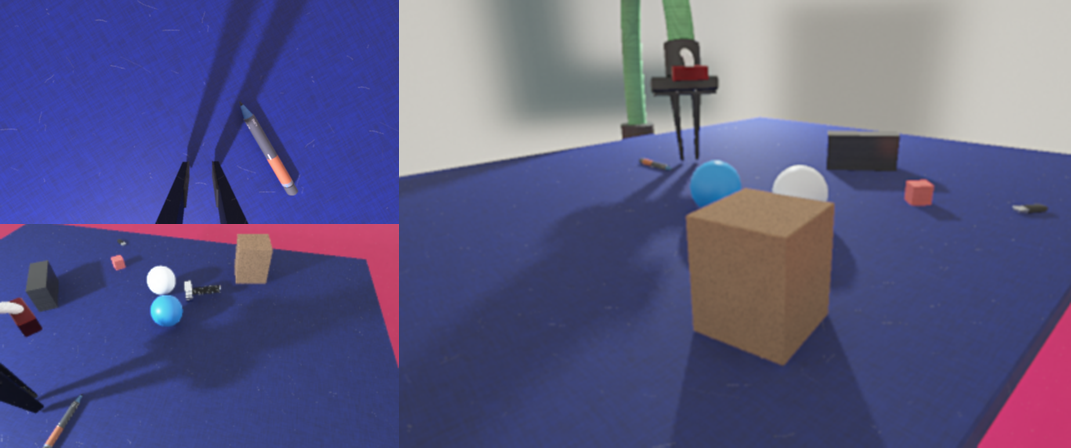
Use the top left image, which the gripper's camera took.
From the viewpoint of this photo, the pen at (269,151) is 142 millimetres away.
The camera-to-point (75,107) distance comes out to 150 millimetres.
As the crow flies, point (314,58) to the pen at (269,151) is 102 millimetres.
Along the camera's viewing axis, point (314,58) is 149 millimetres out.
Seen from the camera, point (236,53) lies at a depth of 149 millimetres.
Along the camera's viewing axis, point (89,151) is 152 millimetres out.
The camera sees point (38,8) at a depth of 146 millimetres.
